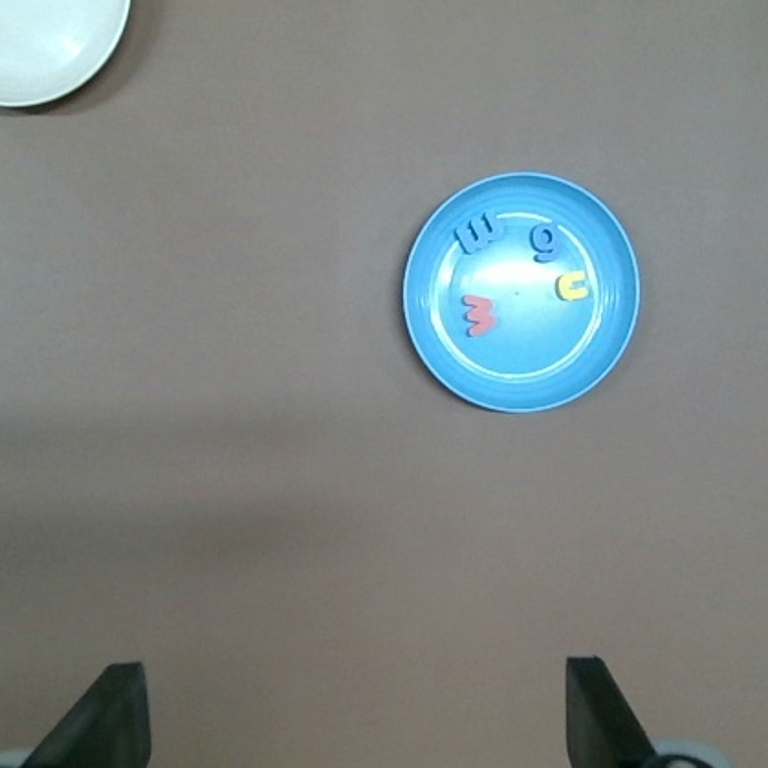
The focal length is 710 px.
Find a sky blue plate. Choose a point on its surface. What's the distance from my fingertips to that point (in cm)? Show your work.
Where the fingertips would meet: pixel (358, 670), depth ≈ 16.4 cm
Sky blue plate: pixel (521, 272), depth ≈ 60.3 cm
Ahead = object depth - fingertip depth = 60.3 - 16.4 = 43.9 cm
Right of the fingertips ≈ 10.9 cm
Down from the fingertips ≈ -17.8 cm
Straight-line distance = √(ahead² + right² + down²) = √(43.9² + 10.9² + (-17.8)²) = 48.6 cm
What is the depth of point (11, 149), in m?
0.586
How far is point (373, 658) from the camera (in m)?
0.643
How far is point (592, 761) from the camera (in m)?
0.128
